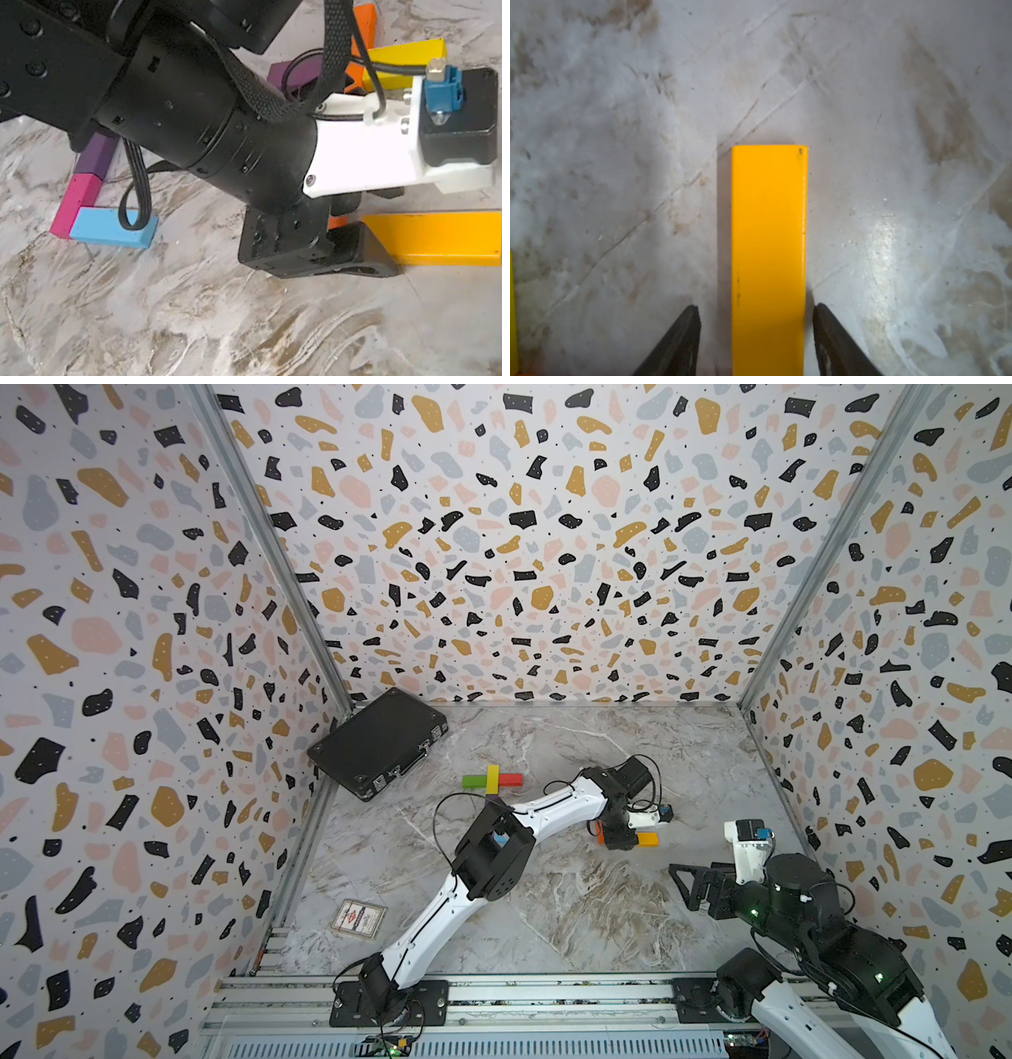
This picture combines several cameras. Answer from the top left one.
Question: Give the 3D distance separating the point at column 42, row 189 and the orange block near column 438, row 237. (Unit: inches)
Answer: 16.4

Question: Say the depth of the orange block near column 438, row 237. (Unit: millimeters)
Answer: 307

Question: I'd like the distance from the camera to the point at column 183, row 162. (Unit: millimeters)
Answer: 243

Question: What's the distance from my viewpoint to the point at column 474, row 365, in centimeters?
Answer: 27.4

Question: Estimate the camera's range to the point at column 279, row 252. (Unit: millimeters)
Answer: 266

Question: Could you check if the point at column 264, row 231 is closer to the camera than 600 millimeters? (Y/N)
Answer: Y

